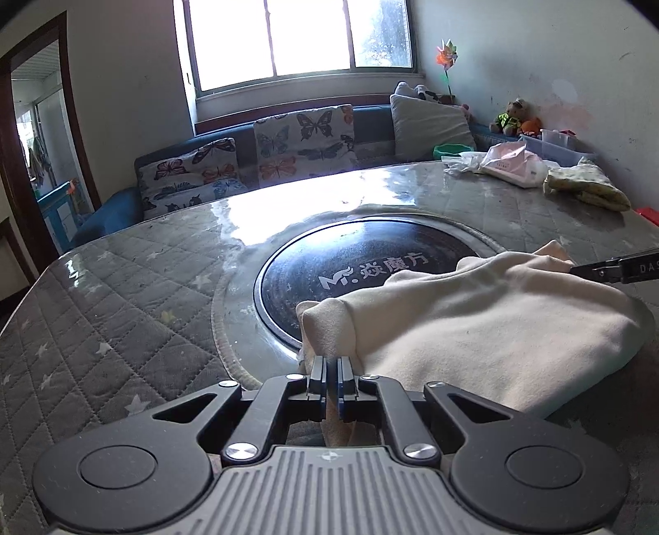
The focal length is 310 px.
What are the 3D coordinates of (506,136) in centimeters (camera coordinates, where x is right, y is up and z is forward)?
(112.4, 98.6, 155.8)

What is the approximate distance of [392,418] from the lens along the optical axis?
76mm

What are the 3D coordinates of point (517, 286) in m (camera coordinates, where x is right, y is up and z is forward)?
(0.151, 0.003, 0.216)

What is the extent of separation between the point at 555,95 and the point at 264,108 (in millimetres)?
1967

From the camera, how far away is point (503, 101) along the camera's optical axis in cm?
161.1

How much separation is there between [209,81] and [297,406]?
9.107 ft

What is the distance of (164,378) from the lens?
20.4 cm

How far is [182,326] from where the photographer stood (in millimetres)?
253

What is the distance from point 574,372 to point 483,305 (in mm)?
93

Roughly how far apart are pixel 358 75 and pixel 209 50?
1.308 m

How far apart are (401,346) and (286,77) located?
2.680 metres

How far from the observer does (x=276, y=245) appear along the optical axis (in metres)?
0.359

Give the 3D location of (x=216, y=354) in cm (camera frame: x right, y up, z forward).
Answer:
(-9.0, -5.1, 22.3)

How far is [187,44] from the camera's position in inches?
65.40

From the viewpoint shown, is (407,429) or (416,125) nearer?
(407,429)

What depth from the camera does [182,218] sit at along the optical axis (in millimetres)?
482

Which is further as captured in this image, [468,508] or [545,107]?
[545,107]

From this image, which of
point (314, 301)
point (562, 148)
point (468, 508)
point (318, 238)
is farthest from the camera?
point (562, 148)

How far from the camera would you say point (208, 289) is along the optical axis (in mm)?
295

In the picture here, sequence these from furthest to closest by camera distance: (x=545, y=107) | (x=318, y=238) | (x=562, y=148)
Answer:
(x=545, y=107) → (x=562, y=148) → (x=318, y=238)

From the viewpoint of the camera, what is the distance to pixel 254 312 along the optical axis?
265 millimetres

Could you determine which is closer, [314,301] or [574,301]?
[574,301]

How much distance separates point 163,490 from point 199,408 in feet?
0.126
